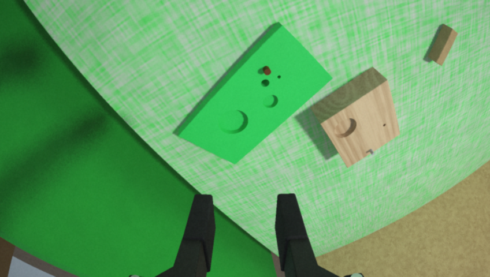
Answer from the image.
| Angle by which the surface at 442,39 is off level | 90° |
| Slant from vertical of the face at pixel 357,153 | 90° |
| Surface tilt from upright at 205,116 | 90° |
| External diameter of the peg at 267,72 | 0.7 cm |
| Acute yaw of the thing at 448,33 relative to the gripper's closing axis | 76° |
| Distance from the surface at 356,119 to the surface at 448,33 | 19.7 cm |
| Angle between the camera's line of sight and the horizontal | 47° |
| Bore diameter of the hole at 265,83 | 1.0 cm |
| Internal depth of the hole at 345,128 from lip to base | 0.8 cm |
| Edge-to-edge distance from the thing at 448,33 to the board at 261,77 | 17.5 cm |
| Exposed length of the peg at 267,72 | 0.8 cm |
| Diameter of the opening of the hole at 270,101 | 1.9 cm |
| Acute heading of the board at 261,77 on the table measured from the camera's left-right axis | 47° |
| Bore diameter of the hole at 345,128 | 3.3 cm |
